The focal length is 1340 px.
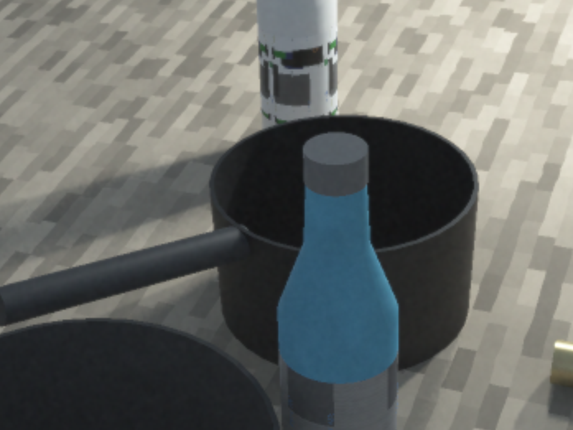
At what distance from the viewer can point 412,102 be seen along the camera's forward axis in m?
1.15

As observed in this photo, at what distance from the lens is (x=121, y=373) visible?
28.74 inches

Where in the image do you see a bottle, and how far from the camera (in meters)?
[297, 10], 0.985 meters

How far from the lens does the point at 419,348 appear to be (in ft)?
2.79

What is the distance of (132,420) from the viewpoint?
74.7 centimetres

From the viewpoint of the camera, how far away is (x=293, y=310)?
2.172 ft

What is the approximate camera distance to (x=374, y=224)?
97.5 cm
